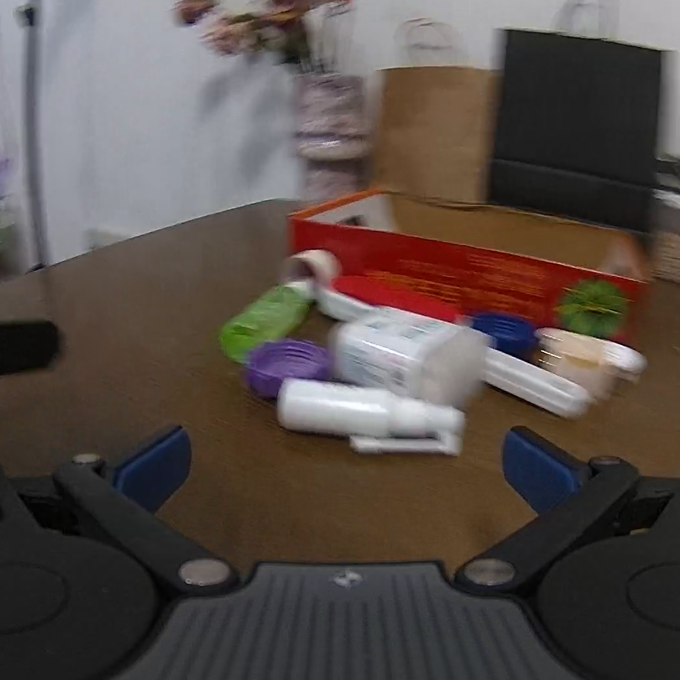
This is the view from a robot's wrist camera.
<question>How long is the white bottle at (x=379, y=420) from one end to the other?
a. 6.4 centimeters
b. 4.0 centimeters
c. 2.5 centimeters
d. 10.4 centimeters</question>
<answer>d</answer>
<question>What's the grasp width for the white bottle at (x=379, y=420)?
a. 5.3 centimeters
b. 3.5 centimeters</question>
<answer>b</answer>
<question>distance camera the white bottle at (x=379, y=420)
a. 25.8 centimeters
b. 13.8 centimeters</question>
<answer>a</answer>
